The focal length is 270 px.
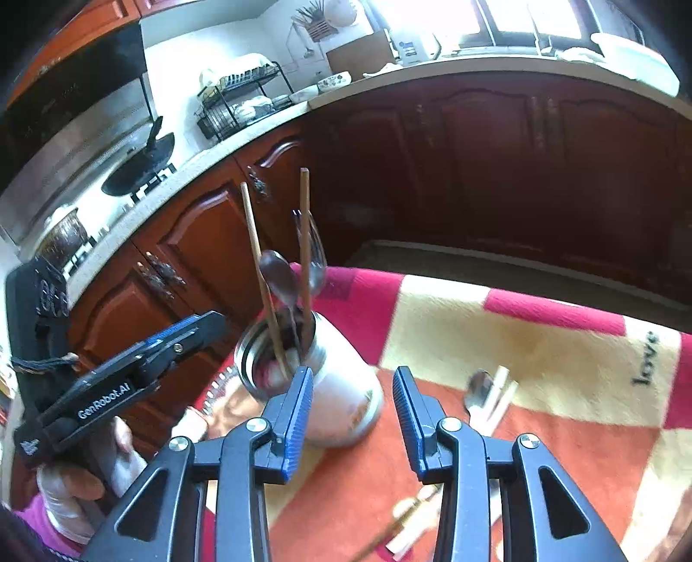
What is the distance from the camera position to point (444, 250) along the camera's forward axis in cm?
107.7

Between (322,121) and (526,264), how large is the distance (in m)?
0.954

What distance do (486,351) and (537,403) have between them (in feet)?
0.251

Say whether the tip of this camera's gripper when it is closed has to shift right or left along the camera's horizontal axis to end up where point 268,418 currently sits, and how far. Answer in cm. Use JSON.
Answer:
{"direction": "left", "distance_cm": 2.9}

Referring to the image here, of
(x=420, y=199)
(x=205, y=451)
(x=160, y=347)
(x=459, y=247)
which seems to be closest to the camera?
(x=205, y=451)

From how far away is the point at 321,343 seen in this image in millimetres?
194

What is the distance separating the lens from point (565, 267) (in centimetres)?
73.7

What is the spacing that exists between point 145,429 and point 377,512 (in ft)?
2.625

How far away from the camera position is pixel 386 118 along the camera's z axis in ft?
2.373

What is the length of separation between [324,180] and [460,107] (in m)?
0.614

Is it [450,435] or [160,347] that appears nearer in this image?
[450,435]

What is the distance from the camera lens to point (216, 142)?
3.394 ft

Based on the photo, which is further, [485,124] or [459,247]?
[459,247]

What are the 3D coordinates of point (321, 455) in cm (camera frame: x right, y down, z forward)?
(-3.0, 15.7, 25.3)

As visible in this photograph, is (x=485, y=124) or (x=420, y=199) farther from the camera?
(x=420, y=199)

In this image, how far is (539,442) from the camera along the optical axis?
0.063 m

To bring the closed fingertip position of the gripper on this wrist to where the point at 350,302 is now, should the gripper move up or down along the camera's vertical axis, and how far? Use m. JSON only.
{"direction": "up", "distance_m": 0.042}

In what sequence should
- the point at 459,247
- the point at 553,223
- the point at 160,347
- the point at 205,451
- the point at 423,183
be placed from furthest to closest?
the point at 459,247 > the point at 423,183 > the point at 553,223 > the point at 160,347 > the point at 205,451

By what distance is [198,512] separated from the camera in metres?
0.049

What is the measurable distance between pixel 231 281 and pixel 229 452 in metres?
0.810

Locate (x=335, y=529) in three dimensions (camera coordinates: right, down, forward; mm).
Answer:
(-13, 215, 192)

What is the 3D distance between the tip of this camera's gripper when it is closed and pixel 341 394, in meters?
0.085

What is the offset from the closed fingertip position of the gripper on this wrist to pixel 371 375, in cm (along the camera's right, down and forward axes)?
(2.1, 3.3, 13.5)

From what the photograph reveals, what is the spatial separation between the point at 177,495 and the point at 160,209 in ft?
2.475

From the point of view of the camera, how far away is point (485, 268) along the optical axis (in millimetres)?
942

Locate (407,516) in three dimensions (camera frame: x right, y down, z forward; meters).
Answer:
(0.052, 0.188, 0.182)

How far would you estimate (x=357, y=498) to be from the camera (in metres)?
0.209
